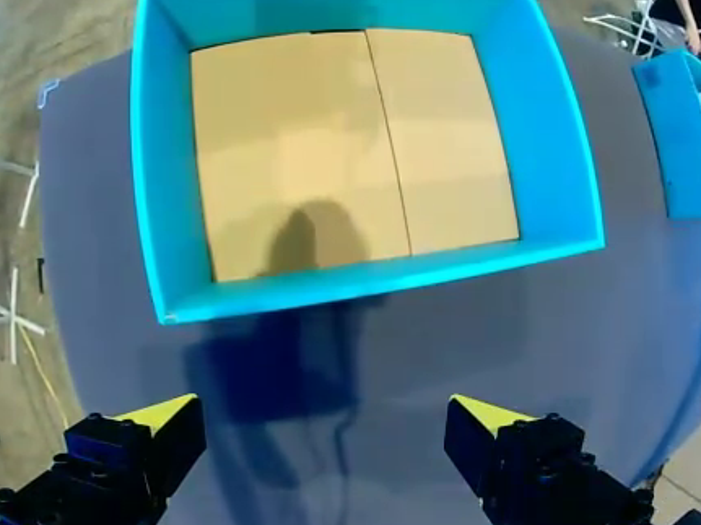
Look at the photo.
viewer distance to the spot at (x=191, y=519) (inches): 13.9
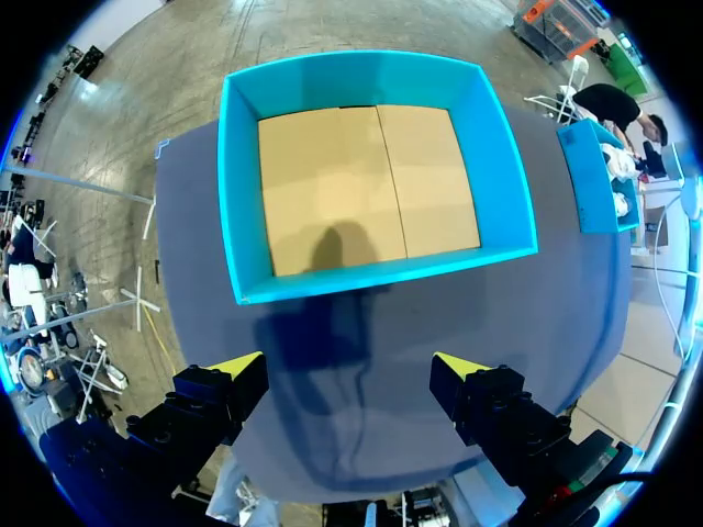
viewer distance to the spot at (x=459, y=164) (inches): 14.1
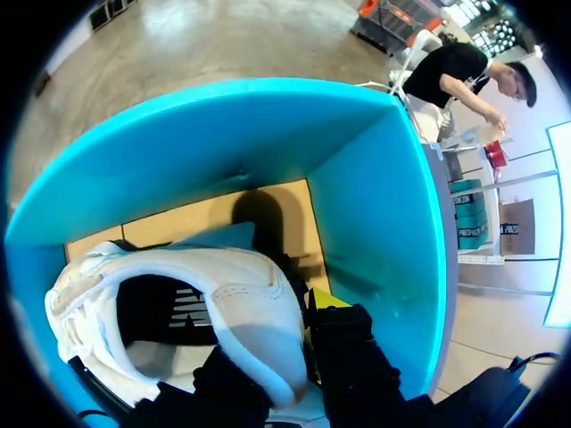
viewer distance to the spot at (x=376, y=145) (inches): 3.5
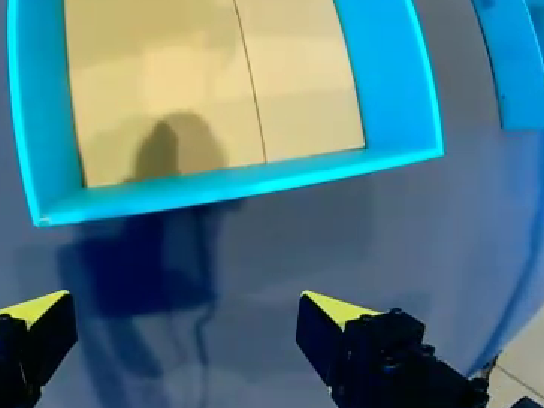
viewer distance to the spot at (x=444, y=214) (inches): 19.5
